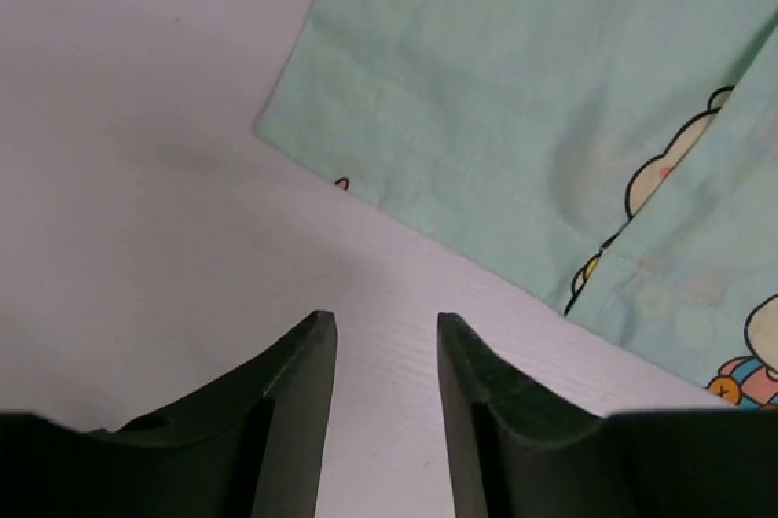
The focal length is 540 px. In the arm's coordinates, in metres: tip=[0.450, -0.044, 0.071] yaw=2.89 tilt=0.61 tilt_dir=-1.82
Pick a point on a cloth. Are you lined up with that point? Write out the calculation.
Cloth: pixel (505, 84)
Spot straight below the gripper: (387, 271)
Error right in the picture: about 0.039 m
Error up in the picture: about 0.064 m
Picture right, in the arm's axes = (cos(yaw), sin(yaw)) = (cos(2.89), sin(2.89)) = (-0.969, 0.249)
Picture up, in the arm's axes = (-sin(yaw), cos(yaw)) = (-0.249, -0.969)
Move = error right * picture right + error up * picture up = 0.039 * (-0.969, 0.249) + 0.064 * (-0.249, -0.969) = (-0.054, -0.052) m
New position = tip + move = (0.450, -0.044) + (-0.054, -0.052) = (0.396, -0.096) m
Length of the move = sqrt((-0.054)^2 + (-0.052)^2) = 0.075 m
Lined up (within 0.02 m)? 0.075 >= 0.02, so no
